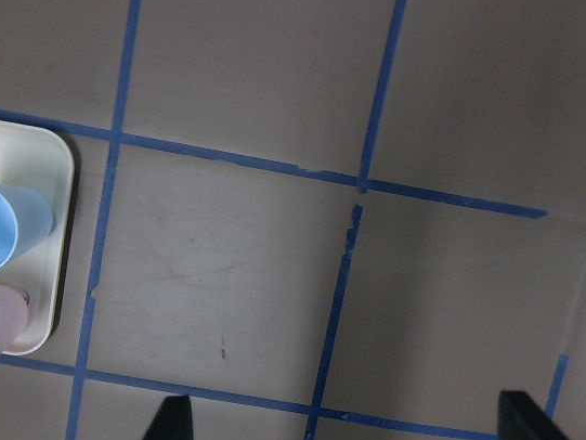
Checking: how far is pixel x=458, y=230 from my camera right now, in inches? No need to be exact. 19
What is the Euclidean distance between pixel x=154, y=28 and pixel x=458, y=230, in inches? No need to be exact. 14
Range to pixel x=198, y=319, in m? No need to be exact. 0.50
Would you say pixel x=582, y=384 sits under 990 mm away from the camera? yes
